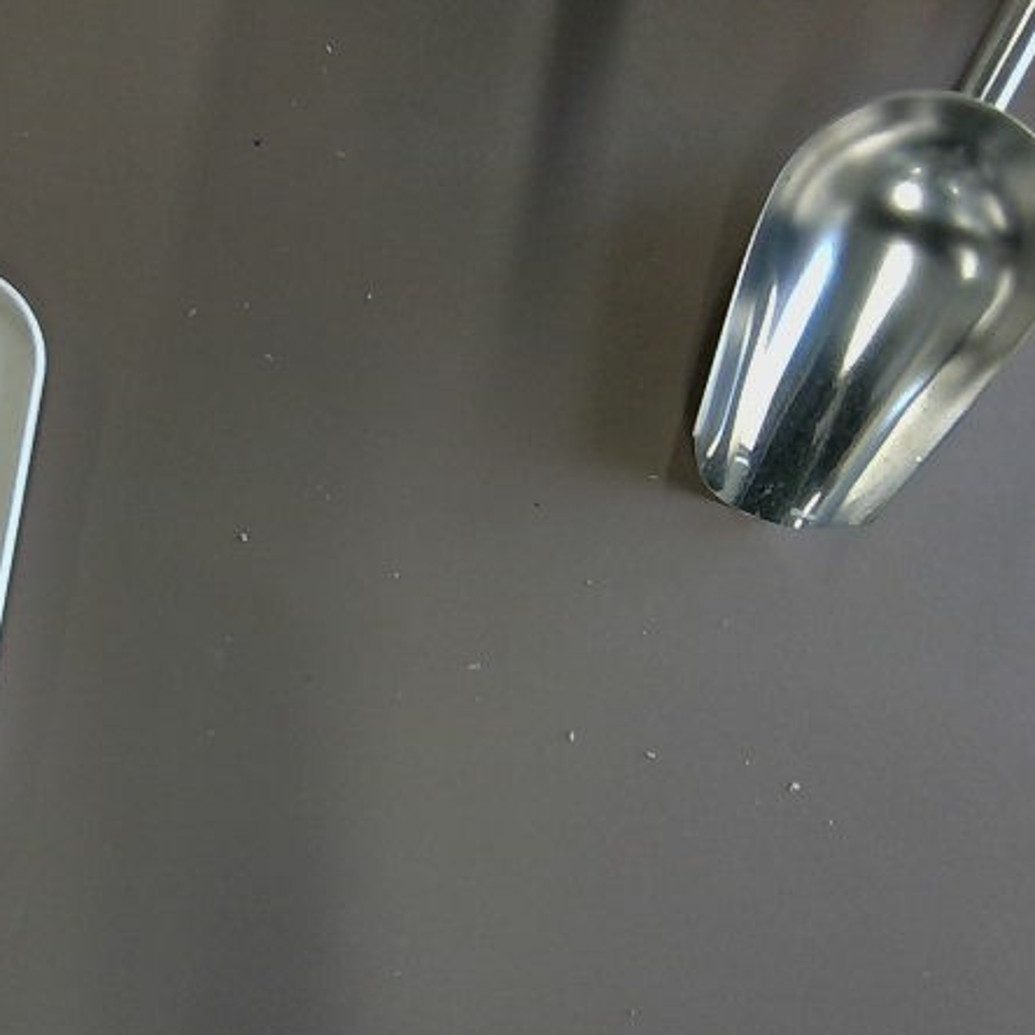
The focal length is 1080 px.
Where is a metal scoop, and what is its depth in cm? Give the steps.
Pixel: (910, 241)
Edge pixels: (808, 142), (1033, 323)
Apparent span = √((1033 - 808)² + (323 - 142)²) = 289 px
Physical span ≈ 9.5 cm
Depth = focal length × physical span / apparent span = 1080 × 9.5 / 289 = 35.5 cm
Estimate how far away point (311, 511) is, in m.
0.392
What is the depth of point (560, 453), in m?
0.390
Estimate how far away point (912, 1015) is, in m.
0.379
